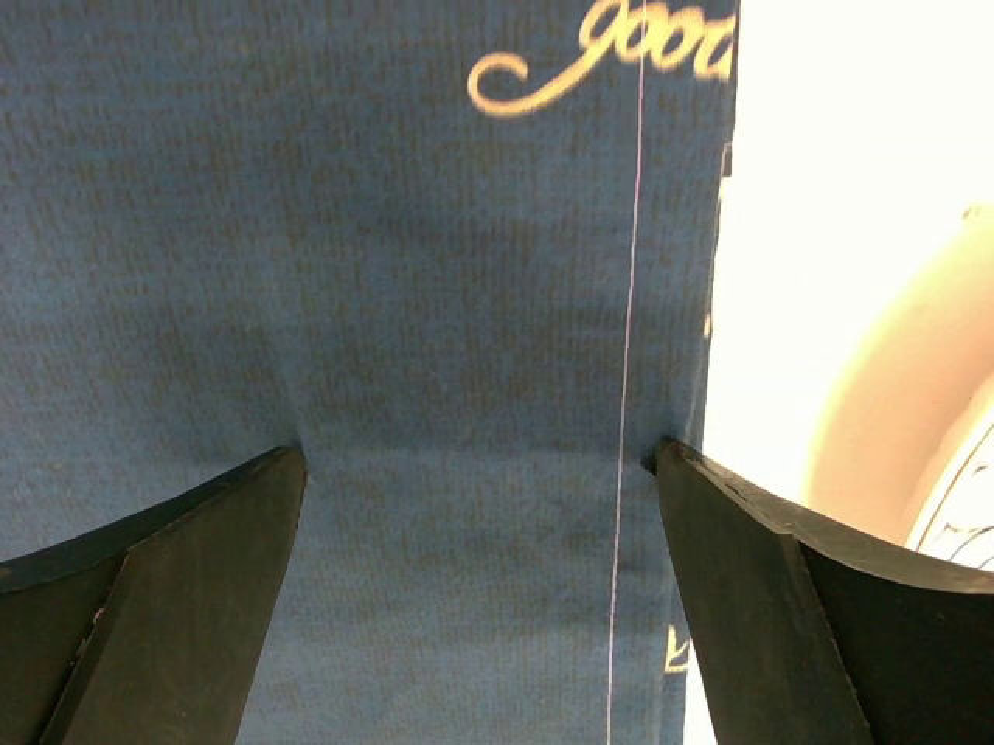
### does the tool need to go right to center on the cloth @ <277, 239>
No

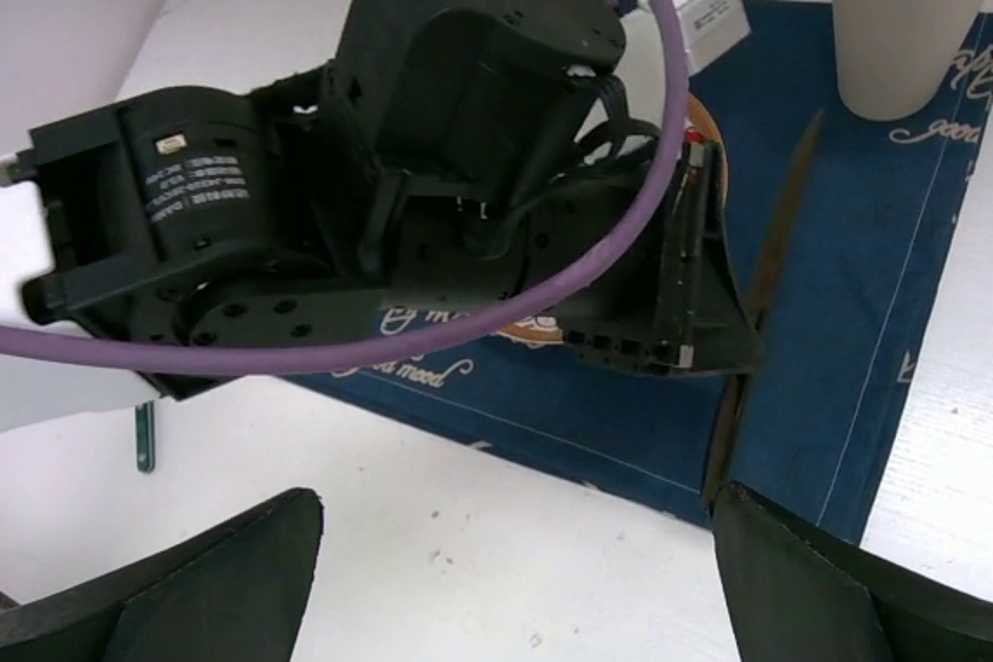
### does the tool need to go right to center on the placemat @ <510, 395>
No

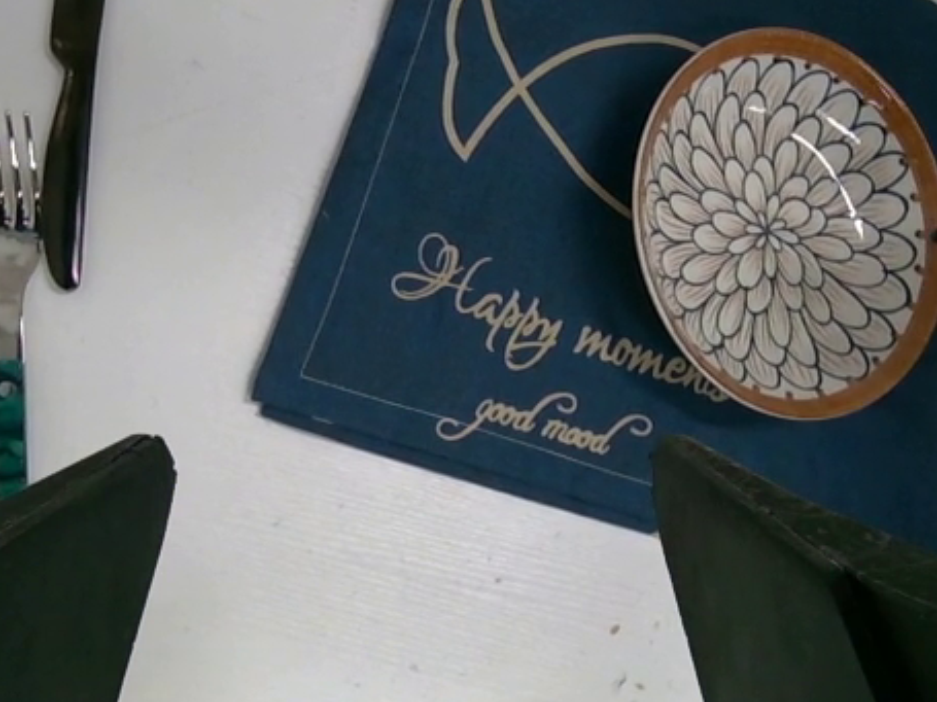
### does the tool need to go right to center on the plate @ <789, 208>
Yes

